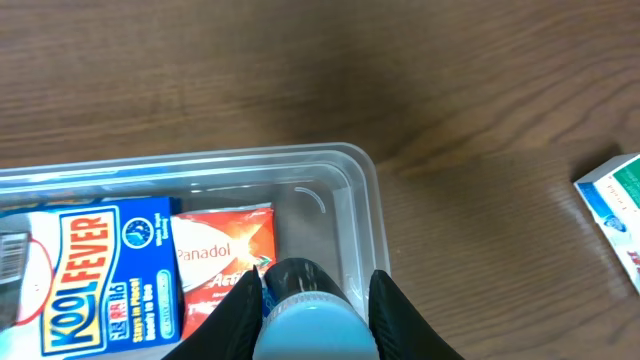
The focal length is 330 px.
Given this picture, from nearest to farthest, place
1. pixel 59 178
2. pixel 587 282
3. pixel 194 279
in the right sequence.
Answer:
pixel 59 178, pixel 194 279, pixel 587 282

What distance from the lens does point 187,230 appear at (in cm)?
21.9

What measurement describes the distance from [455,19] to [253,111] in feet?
0.668

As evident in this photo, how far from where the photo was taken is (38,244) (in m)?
0.212

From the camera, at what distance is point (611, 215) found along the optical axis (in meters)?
0.266

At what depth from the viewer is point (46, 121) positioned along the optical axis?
254mm

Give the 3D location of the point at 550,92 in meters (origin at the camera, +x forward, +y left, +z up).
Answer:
(0.297, -0.216, 0.080)

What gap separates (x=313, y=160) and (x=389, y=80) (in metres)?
0.144

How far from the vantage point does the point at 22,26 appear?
260mm

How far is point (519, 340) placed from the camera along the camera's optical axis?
0.887 feet

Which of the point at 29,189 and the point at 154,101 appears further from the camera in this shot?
the point at 154,101

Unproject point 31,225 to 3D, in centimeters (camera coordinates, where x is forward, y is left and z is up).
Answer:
(21.3, 19.0, -3.1)

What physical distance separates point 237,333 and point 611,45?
41.7cm

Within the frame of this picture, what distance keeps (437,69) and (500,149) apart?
0.298ft

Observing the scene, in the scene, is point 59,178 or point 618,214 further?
point 618,214

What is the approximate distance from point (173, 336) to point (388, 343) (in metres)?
0.193

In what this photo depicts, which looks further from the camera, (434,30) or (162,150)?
(434,30)

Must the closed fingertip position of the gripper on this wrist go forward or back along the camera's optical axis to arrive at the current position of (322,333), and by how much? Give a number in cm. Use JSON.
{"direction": "back", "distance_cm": 2.1}

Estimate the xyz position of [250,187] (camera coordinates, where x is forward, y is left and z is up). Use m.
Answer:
(0.262, 0.054, -0.007)

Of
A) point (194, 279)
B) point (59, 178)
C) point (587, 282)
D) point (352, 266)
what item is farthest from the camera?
point (587, 282)

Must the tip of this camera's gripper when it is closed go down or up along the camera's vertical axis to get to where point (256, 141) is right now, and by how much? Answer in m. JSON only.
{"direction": "up", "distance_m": 0.065}

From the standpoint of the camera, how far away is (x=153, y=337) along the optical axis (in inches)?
8.36

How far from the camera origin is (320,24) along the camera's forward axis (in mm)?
284

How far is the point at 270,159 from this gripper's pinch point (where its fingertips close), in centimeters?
9.7

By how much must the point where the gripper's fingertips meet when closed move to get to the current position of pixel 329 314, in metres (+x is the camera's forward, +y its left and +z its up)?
(-0.020, -0.003, 0.003)

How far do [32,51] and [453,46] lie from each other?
1.166ft

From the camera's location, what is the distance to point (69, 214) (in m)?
0.217
